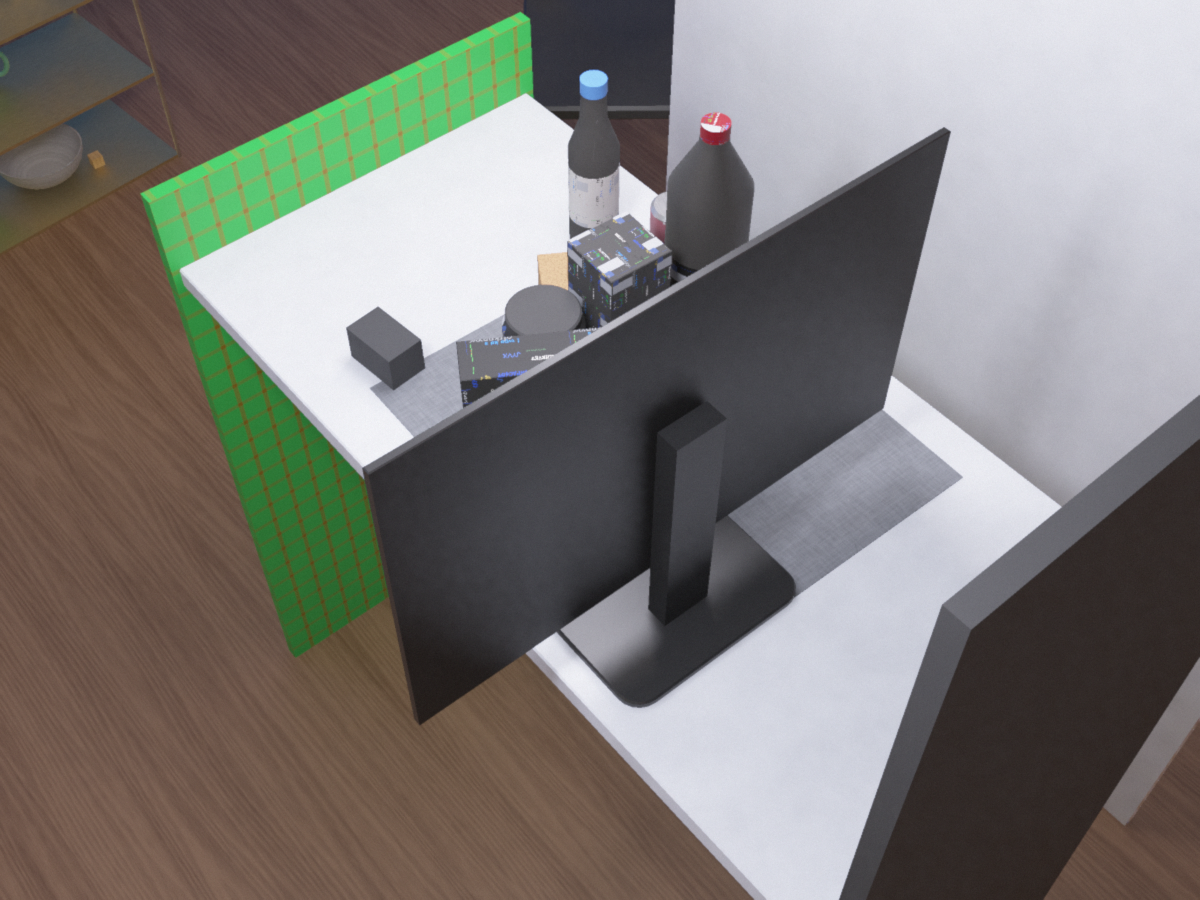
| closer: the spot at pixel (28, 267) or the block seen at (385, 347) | The block seen at (385, 347) |
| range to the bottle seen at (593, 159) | 5ft |
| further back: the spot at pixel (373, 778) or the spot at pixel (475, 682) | The spot at pixel (373, 778) |
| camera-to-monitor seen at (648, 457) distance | 4ft |
